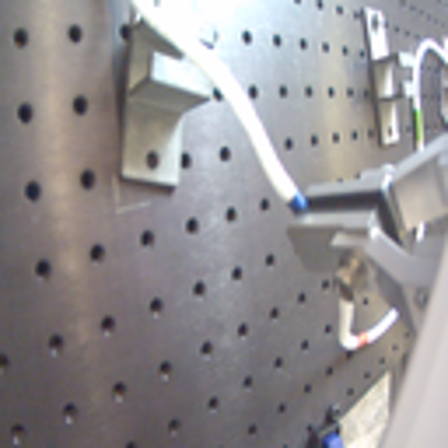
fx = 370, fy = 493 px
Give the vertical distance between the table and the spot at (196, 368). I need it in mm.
0

